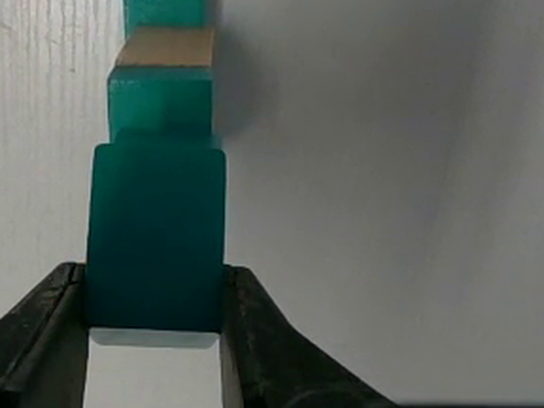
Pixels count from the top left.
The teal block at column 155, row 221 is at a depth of 15 centimeters.
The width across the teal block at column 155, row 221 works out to 3 centimeters.
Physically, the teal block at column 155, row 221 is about 4 centimeters in length.
